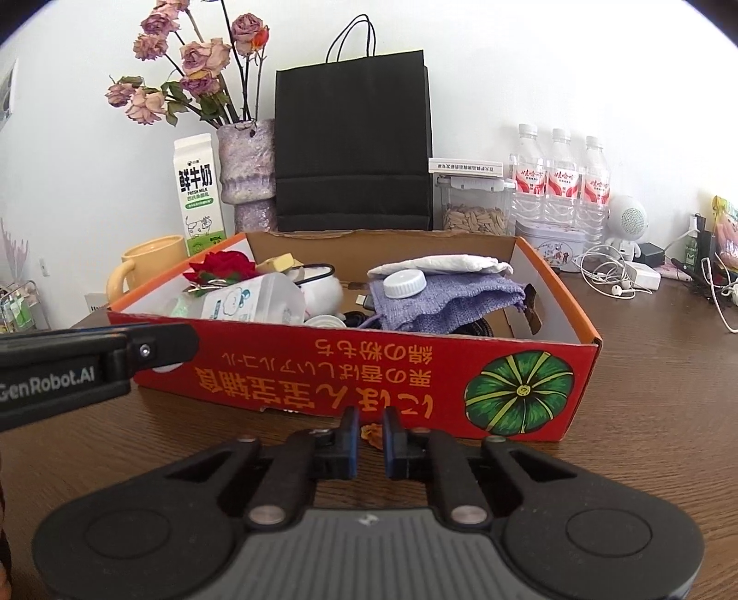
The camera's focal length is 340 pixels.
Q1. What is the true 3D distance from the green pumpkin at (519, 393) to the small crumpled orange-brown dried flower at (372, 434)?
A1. around 8.4 centimeters

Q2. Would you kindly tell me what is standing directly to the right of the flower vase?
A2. A black paper bag

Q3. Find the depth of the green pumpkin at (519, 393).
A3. around 16.5 centimeters

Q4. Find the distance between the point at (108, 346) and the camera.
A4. around 8.1 centimeters

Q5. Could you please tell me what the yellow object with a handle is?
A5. It is a yellow mug.

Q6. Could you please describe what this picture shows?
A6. A black gripper faces an open red cardboard box of assorted items on a dark wooden table, with various household things lined up behind it against a white wall.

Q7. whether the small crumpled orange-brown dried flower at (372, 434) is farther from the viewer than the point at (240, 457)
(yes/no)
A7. yes

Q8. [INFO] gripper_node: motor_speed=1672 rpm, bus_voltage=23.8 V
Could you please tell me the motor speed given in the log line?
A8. 1672 rpm

